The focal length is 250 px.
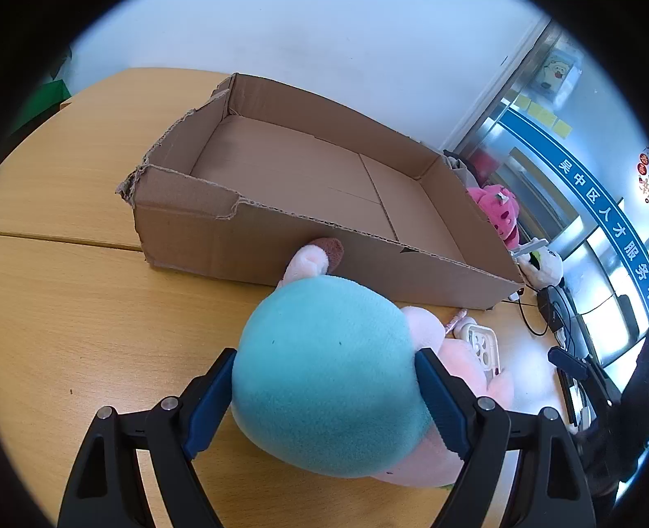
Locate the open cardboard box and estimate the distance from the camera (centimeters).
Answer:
[307,178], 31.5 centimeters

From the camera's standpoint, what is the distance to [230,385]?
0.09m

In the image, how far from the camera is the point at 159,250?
0.14 m

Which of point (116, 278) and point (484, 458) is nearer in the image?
point (484, 458)

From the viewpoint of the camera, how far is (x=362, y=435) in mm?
79

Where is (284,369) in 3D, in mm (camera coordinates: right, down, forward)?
(-14, 38, 85)

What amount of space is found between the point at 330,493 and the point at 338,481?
0.036 ft

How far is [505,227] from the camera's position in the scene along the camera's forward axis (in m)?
0.54

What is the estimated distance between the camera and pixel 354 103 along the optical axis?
0.79 m

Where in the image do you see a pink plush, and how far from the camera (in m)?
(498, 211), 0.531 m

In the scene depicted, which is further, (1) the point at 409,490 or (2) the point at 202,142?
(2) the point at 202,142

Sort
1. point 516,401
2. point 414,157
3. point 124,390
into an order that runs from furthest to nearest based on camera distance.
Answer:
point 414,157 > point 516,401 > point 124,390

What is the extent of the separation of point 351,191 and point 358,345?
0.29m

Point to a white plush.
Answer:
(544, 267)

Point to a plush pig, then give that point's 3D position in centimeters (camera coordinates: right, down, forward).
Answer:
[324, 375], at (0.0, 3.9, 8.3)

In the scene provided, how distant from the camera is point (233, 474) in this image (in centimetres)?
10.2

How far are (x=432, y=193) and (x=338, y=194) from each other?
10.71 inches

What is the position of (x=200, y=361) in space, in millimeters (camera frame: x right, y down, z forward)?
(-80, 61, 139)

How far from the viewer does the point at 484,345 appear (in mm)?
249

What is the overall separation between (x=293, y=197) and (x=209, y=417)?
24.2 centimetres

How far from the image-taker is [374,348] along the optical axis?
0.299 feet
